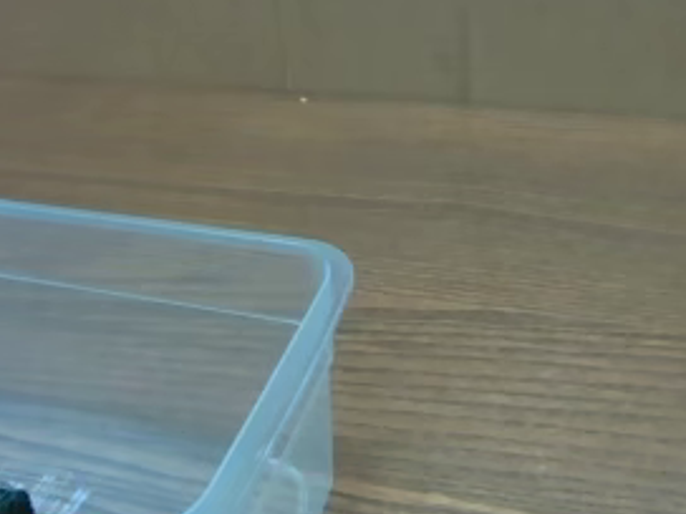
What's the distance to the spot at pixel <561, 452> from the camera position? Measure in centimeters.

32.7 centimeters

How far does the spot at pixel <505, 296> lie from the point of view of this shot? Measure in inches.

16.4 inches

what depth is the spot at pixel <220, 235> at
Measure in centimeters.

29.4 centimeters

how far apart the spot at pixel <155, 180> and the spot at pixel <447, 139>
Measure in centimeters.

20.1 centimeters

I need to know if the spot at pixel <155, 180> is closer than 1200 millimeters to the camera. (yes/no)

yes

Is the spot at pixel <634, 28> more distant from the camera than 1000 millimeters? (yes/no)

no

